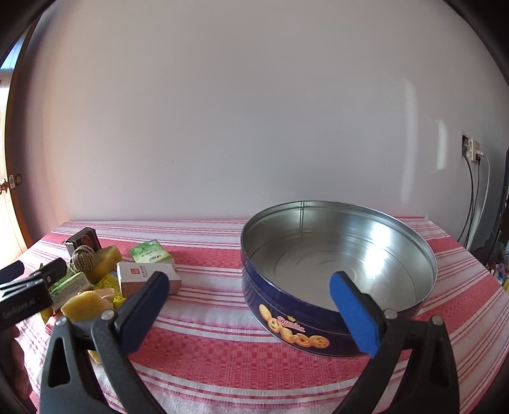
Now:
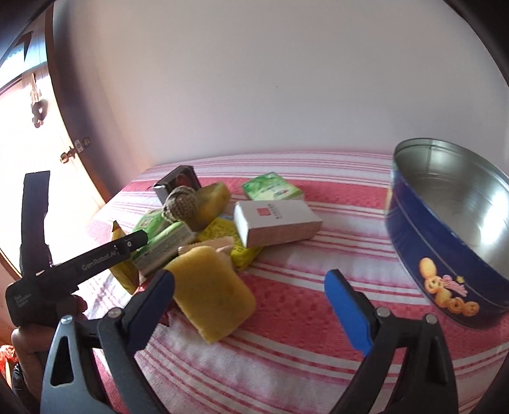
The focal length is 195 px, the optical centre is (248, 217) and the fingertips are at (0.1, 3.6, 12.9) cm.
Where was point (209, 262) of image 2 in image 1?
[93, 305]
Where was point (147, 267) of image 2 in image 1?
[57, 304]
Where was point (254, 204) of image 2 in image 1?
[129, 265]
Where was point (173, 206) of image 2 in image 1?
[76, 260]
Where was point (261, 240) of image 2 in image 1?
[132, 292]
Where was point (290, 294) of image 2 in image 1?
[154, 333]
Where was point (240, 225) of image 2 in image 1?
[119, 280]
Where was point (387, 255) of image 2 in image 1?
[238, 305]
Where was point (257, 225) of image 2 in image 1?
[128, 280]
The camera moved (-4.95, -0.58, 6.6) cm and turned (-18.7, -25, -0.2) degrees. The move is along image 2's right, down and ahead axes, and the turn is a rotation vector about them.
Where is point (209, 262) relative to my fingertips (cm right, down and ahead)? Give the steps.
Same point in image 1: (93, 305)
Lens distortion: too large to triangulate
Depth ≈ 12.8 cm
Right of the camera ≈ -2.7 cm
Down from the camera ≈ 3.1 cm
Offset = (right, down, depth) − fingertips = (-2.7, 3.1, 12.8) − (0.1, 3.6, 12.9) = (-2.8, -0.5, -0.1) cm
Between the fingers? maybe
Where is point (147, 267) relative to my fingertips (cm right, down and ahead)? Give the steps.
Same point in image 1: (57, 304)
Lens distortion: too large to triangulate
Depth ≈ 17.9 cm
Right of the camera ≈ -10.5 cm
Down from the camera ≈ 5.2 cm
Offset = (right, down, depth) − fingertips = (-10.5, 5.2, 17.9) − (0.1, 3.6, 12.9) = (-10.6, 1.6, 5.0) cm
Between the fingers? no
